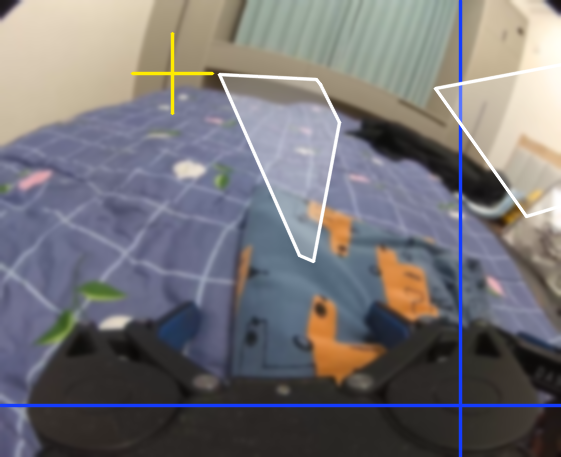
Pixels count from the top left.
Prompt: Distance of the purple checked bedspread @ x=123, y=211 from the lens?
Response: about 0.207 m

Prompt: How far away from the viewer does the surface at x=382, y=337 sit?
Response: about 0.121 m

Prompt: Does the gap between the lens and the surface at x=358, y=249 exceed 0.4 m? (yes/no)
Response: no

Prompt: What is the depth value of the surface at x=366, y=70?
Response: about 1.812 m

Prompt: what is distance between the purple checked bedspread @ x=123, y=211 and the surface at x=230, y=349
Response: about 0.163 m

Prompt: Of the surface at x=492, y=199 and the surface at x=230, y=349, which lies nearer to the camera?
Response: the surface at x=230, y=349

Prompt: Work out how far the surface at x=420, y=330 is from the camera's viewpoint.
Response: about 0.084 m

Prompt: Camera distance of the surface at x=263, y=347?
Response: about 0.115 m

